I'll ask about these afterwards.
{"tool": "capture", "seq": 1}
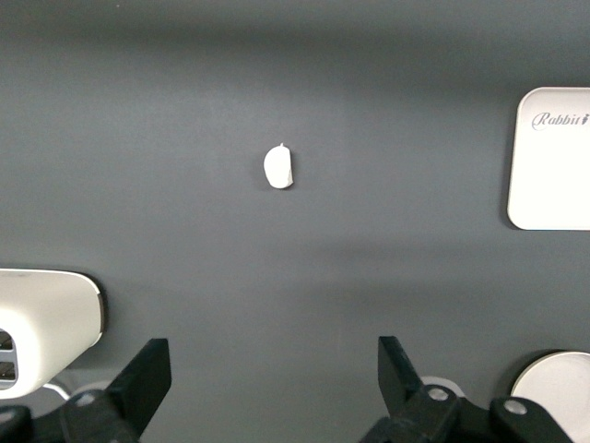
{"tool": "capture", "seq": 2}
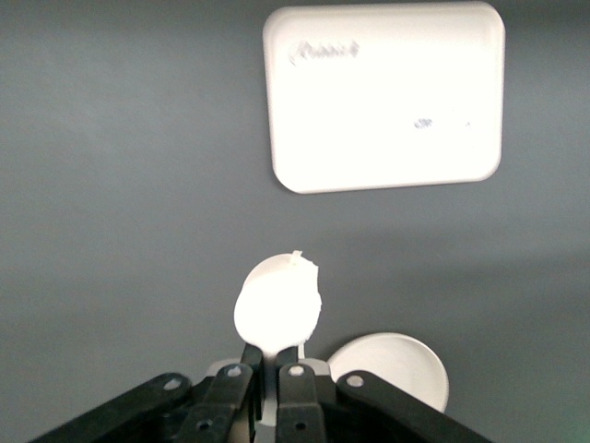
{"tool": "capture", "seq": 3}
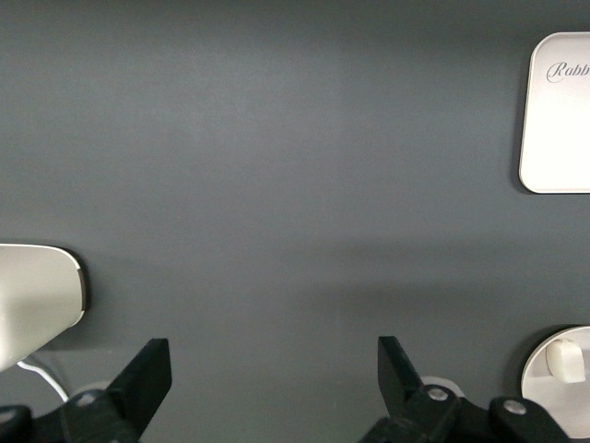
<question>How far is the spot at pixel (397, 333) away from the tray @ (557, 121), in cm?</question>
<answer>39.8 centimeters</answer>
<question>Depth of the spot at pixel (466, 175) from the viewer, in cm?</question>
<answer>53.4 centimeters</answer>
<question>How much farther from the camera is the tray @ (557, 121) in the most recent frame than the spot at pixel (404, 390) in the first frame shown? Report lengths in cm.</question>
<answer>40.2 centimeters</answer>
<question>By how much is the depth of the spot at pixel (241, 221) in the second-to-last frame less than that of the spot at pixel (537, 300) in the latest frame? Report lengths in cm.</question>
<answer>9.1 centimeters</answer>
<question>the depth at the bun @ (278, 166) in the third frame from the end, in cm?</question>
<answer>54.6 centimeters</answer>
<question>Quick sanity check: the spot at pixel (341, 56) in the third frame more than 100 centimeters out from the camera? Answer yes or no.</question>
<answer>no</answer>
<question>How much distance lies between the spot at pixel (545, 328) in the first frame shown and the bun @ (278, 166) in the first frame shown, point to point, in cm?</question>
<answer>53.7 centimeters</answer>
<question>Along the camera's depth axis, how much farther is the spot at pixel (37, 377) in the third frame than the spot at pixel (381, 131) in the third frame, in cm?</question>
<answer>8.3 centimeters</answer>
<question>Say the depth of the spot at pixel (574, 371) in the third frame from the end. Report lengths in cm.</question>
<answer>62.4 centimeters</answer>
